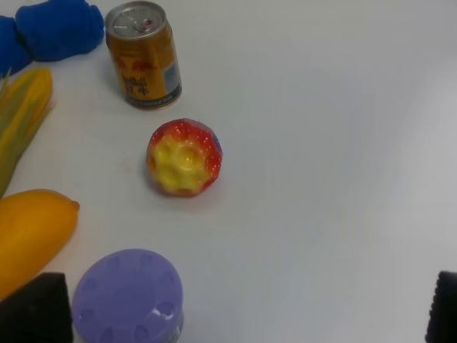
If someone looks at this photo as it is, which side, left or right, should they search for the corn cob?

left

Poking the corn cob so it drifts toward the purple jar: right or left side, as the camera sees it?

left

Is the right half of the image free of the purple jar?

yes

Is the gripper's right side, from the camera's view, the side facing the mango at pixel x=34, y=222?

no

